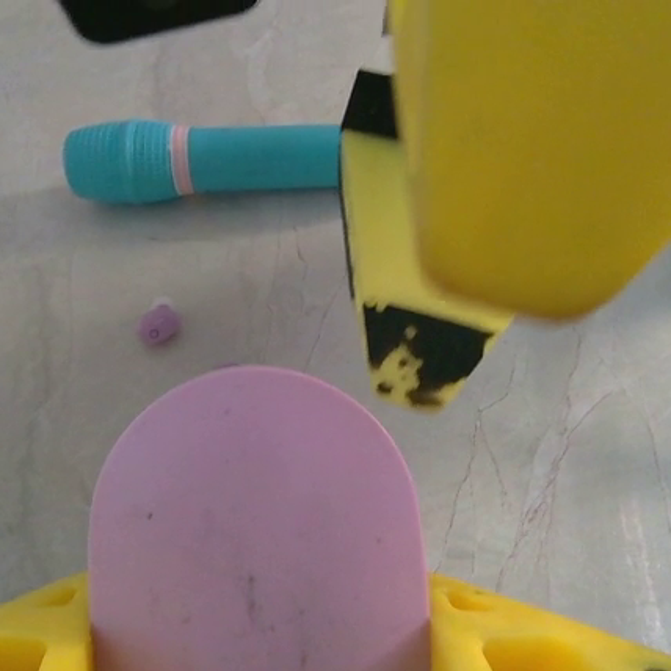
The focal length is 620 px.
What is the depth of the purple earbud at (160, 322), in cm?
29.7
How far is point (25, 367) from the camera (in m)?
0.312
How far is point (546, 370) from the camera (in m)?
0.277
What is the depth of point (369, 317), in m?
0.125
